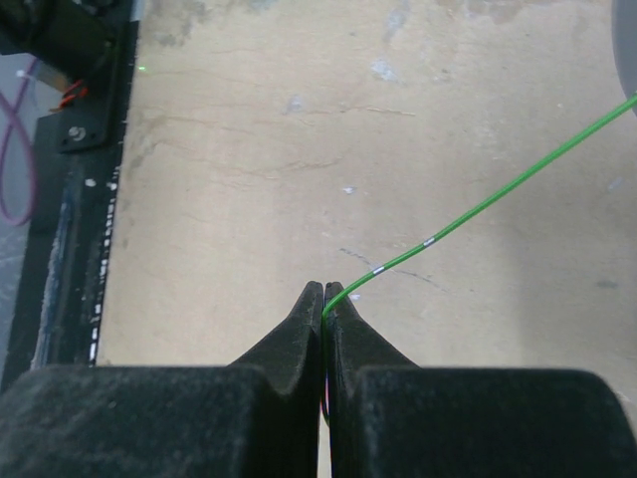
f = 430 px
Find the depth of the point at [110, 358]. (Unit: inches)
roughly 14.0in
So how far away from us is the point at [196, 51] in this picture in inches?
roughly 15.2in
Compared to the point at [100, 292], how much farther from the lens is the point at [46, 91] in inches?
roughly 3.7in
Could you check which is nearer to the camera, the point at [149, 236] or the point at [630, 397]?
the point at [630, 397]
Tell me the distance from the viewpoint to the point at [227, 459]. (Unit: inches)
roughly 1.2in
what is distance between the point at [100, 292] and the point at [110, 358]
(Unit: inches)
roughly 2.3in
